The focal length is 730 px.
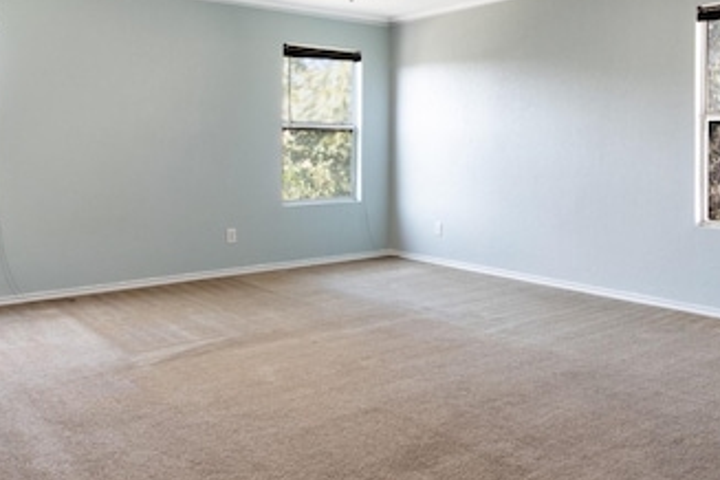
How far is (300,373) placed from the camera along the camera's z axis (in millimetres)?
3887

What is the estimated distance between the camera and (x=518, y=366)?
3912mm

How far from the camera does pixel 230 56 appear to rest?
6332 mm

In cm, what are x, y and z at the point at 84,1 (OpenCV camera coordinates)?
(-210, -184, 559)

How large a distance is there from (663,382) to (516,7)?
3.59m

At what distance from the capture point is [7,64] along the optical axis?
5326 millimetres

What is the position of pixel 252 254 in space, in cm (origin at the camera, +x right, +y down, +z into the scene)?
(-95, 11, 668)

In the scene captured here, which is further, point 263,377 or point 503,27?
point 503,27

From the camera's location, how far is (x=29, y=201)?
553 centimetres

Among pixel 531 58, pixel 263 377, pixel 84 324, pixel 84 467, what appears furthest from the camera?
pixel 531 58

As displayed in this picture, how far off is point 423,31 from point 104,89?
9.87 feet

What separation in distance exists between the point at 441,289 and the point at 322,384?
232 centimetres

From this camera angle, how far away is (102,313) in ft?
17.2

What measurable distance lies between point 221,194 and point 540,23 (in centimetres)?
309

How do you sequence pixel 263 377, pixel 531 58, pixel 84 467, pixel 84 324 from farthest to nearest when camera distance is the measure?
pixel 531 58, pixel 84 324, pixel 263 377, pixel 84 467

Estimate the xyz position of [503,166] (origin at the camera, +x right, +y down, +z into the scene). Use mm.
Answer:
(1254, -649, 6254)

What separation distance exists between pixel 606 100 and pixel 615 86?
12 cm

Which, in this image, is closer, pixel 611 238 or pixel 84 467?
pixel 84 467

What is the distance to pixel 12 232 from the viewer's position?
5.50 metres

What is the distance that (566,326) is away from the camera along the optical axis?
15.3 ft

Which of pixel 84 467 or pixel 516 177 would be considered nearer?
pixel 84 467

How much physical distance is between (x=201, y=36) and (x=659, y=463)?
4923 mm

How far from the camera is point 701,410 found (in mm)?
3254
